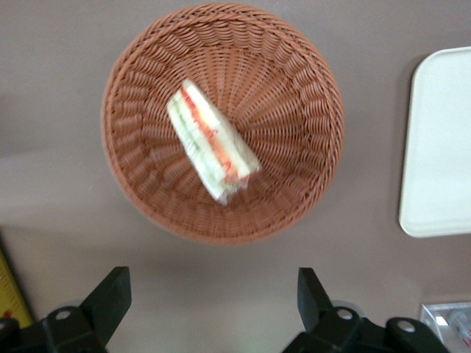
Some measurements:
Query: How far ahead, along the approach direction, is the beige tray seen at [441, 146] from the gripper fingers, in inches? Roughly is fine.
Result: 10 inches
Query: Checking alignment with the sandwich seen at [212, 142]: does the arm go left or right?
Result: left
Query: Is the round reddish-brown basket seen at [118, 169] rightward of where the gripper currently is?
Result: no
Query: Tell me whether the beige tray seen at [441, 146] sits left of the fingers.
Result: no
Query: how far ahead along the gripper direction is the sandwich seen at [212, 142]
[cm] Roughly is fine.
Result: 15 centimeters
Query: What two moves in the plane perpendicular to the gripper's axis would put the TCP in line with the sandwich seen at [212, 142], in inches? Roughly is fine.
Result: 1 inch left, then 3 inches up
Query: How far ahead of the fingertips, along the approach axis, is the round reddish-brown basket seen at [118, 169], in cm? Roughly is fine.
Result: 21 centimeters
